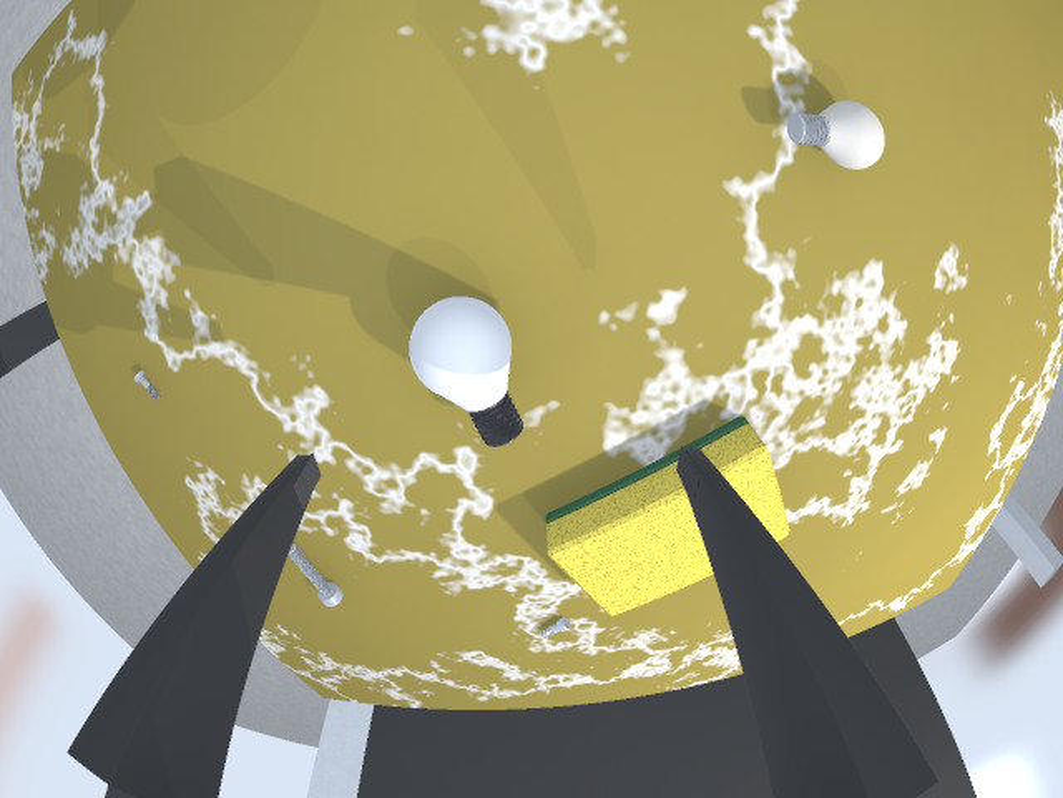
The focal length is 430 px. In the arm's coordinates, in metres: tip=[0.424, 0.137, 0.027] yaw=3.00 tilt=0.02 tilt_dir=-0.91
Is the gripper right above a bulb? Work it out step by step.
Bulb: at (469, 363)
Where the gripper would land: (499, 401)
Error right in the image ≈ -0.008 m
Error up in the image ≈ 0.020 m
Image right, in the arm's axes = (cos(yaw), sin(yaw)) = (cos(3.00), sin(3.00)) = (-0.990, 0.141)
Image up, in the arm's axes = (-sin(yaw), cos(yaw)) = (-0.141, -0.990)
Move = error right * image right + error up * image up = -0.008 * (-0.990, 0.141) + 0.020 * (-0.141, -0.990) = (0.005, -0.021) m
Goal = tip + move = (0.424, 0.137) + (0.005, -0.021) = (0.429, 0.116) m
Distance to move = sqrt(0.005^2 + (-0.021)^2) = 0.022 m
Lined up (within 0.02 m)? 0.022 >= 0.02, so no
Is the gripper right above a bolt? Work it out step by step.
Bolt: at (555, 627)
Where the gripper would land: (499, 401)
Error right in the image ≈ 0.026 m
Error up in the image ≈ -0.180 m
Image right, in the arm's axes = (cos(yaw), sin(yaw)) = (cos(3.00), sin(3.00)) = (-0.990, 0.141)
Image up, in the arm's axes = (-sin(yaw), cos(yaw)) = (-0.141, -0.990)
Move = error right * image right + error up * image up = 0.026 * (-0.990, 0.141) + (-0.180) * (-0.141, -0.990) = (0.000, 0.182) m
Goal = tip + move = (0.424, 0.137) + (0.000, 0.182) = (0.424, 0.319) m
Distance to move = sqrt(0.000^2 + 0.182^2) = 0.182 m
Lined up (within 0.02 m)? 0.182 >= 0.02, so no
